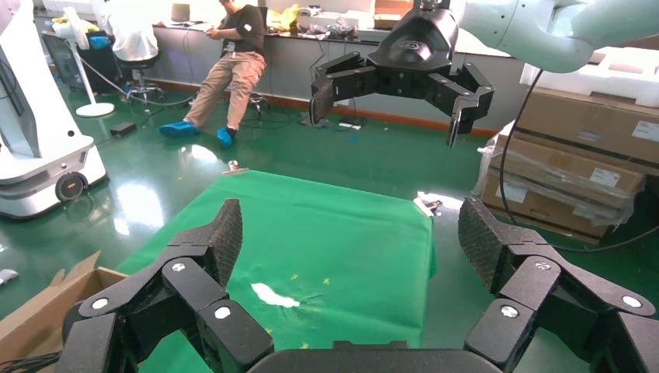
Report the depth value at pixel <277, 26>.
(A) 320 cm (B) 175 cm (C) 585 cm
-> A
how far away is the box at <43, 306> from the camera in this shot
(A) 26 cm (B) 54 cm
-> B
Looking at this photo, what's the depth of pixel <66, 169>?
(A) 379 cm (B) 201 cm
-> B
Which is nearer to us in this shot, pixel <162, 71> or pixel <342, 134>?
(A) pixel <162, 71> (B) pixel <342, 134>
-> B
